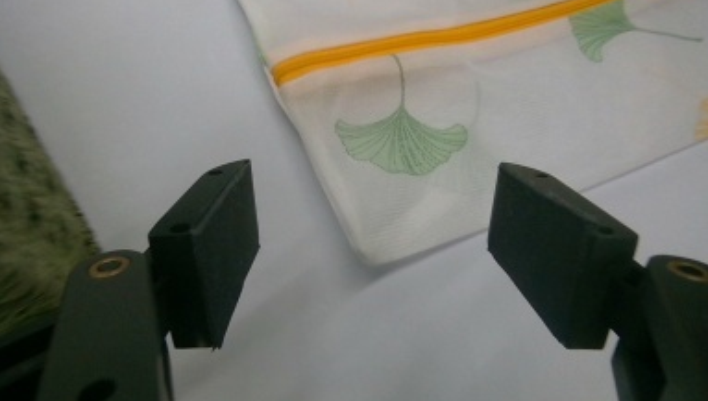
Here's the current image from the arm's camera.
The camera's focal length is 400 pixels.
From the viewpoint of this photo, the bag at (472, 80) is 18.8 cm away.
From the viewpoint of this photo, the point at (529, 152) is 17.3 cm away.
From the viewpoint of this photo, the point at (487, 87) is 18.7 cm away.
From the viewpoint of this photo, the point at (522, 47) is 19.8 cm away.
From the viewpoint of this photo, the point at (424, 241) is 15.3 cm away.
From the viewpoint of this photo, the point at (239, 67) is 18.6 cm away.
